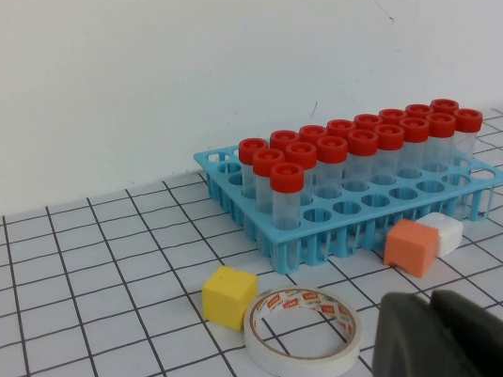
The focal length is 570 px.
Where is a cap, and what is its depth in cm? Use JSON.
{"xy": [287, 173], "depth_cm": 50.6}
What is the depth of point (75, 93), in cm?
62.9
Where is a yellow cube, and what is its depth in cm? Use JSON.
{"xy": [227, 292], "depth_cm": 46.1}
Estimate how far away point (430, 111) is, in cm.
60.5
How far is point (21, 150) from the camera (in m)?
0.632
